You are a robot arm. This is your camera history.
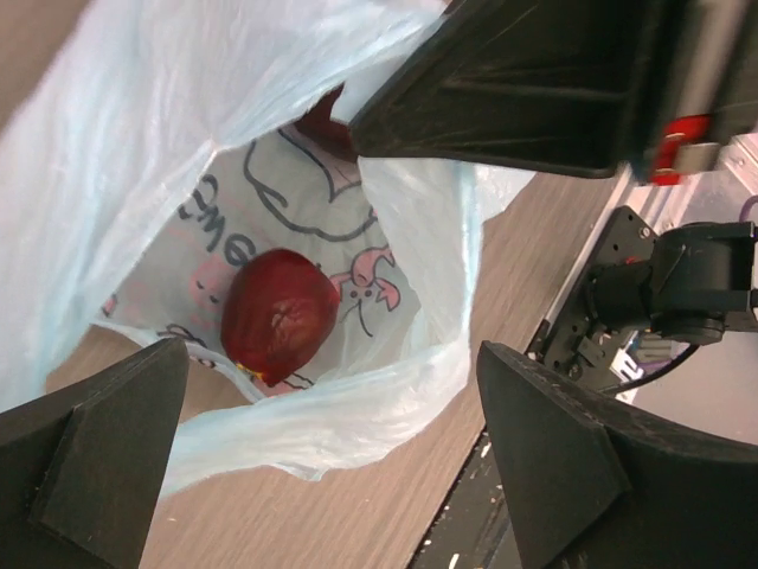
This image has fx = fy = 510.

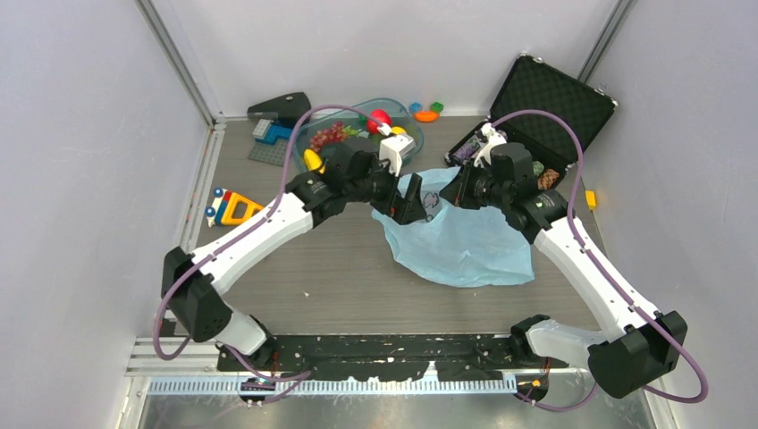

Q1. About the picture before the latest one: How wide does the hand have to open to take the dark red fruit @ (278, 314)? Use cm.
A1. 7.2 cm

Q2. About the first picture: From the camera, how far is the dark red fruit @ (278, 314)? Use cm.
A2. 32.3 cm

